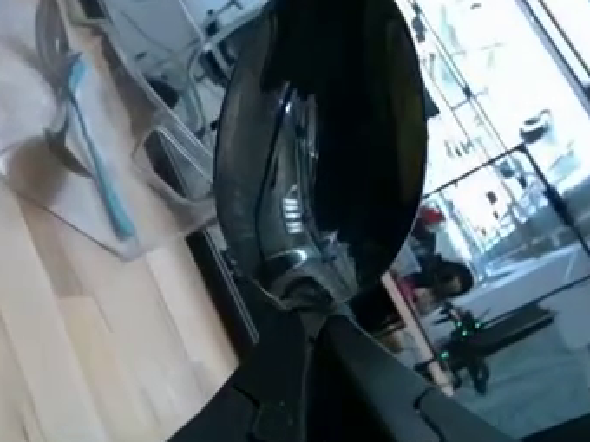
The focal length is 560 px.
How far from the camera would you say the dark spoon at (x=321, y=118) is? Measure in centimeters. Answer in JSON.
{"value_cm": 12.0}
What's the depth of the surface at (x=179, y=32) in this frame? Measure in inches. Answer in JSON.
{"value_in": 21.6}
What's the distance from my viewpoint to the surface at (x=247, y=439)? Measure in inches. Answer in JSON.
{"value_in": 2.4}
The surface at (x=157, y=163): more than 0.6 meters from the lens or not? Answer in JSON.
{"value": false}
